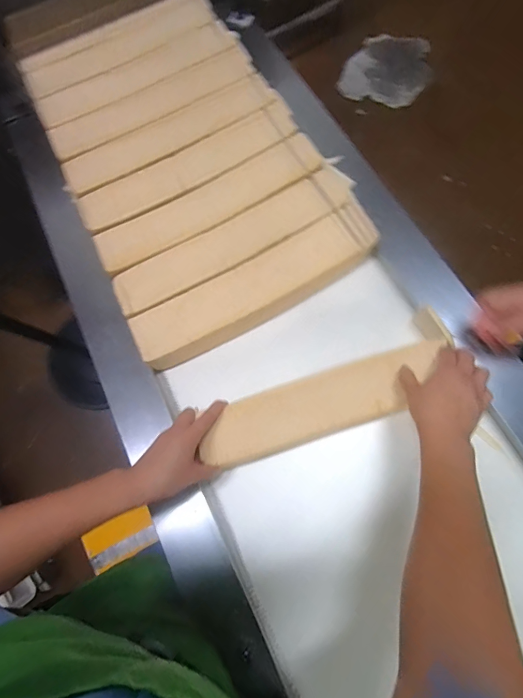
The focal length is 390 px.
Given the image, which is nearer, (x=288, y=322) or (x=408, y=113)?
(x=288, y=322)

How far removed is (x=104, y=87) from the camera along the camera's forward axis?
732 mm

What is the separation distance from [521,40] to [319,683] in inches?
83.95

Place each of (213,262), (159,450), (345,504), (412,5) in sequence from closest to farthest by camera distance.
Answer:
1. (159,450)
2. (345,504)
3. (213,262)
4. (412,5)

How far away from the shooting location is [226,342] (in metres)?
0.604

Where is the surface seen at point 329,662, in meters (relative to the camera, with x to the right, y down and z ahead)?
(0.084, 0.385, 0.476)

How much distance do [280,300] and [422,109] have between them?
5.593 ft

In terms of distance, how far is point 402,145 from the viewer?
1.801 metres

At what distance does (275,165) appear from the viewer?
63.5 centimetres

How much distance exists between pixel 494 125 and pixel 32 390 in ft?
7.244

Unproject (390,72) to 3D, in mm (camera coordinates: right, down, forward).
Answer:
(610, -1304, 1843)

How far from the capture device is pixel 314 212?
59.6 centimetres

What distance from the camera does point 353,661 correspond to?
467mm

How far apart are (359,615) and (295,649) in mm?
88

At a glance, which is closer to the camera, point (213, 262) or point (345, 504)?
point (345, 504)

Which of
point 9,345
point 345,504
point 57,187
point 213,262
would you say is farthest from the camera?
point 9,345

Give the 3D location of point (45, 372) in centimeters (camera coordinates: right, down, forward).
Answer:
(-86.7, 9.3, 156.5)

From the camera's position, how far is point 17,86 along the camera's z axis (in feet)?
2.604

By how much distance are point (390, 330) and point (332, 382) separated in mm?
213

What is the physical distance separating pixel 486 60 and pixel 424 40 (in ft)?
1.340

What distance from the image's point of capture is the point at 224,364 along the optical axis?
624 mm

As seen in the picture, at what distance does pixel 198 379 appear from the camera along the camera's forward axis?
0.621 metres
